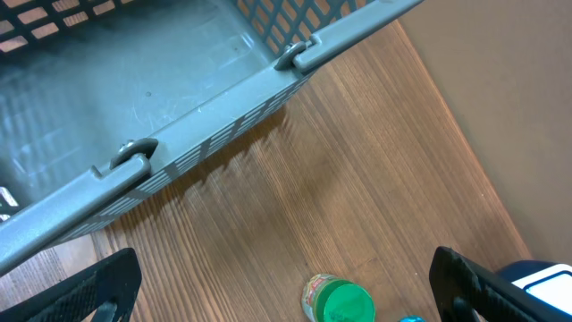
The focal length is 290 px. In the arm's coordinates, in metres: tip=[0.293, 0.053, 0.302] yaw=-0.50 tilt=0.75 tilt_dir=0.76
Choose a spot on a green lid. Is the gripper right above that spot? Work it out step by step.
Green lid: pixel (350, 308)
Going straight down, the gripper lands at: (220, 241)
Error right in the image ≈ 0.146 m
Error up in the image ≈ -0.072 m
Image right, in the arm's axes = (cos(yaw), sin(yaw)) = (cos(-0.50), sin(-0.50)) = (0.878, -0.479)
Image up, in the arm's axes = (-sin(yaw), cos(yaw)) = (0.479, 0.878)
Move = error right * image right + error up * image up = 0.146 * (0.878, -0.479) + (-0.072) * (0.479, 0.878) = (0.094, -0.133) m
Target = tip + move = (0.293, 0.053) + (0.094, -0.133) = (0.387, -0.080) m
Length of the move = sqrt(0.094^2 + (-0.133)^2) = 0.163 m
Lined up (within 0.02 m)? 0.163 >= 0.02, so no
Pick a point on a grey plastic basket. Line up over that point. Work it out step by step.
Grey plastic basket: pixel (164, 74)
Going straight down, the gripper lands at: (220, 241)
Error right in the image ≈ -0.091 m
Error up in the image ≈ 0.219 m
Image right, in the arm's axes = (cos(yaw), sin(yaw)) = (cos(-0.50), sin(-0.50)) = (0.878, -0.479)
Image up, in the arm's axes = (-sin(yaw), cos(yaw)) = (0.479, 0.878)
Move = error right * image right + error up * image up = -0.091 * (0.878, -0.479) + 0.219 * (0.479, 0.878) = (0.025, 0.236) m
Target = tip + move = (0.293, 0.053) + (0.025, 0.236) = (0.318, 0.289) m
Length of the move = sqrt(0.025^2 + 0.236^2) = 0.237 m
Lined up already (within 0.02 m)? 0.237 >= 0.02, so no
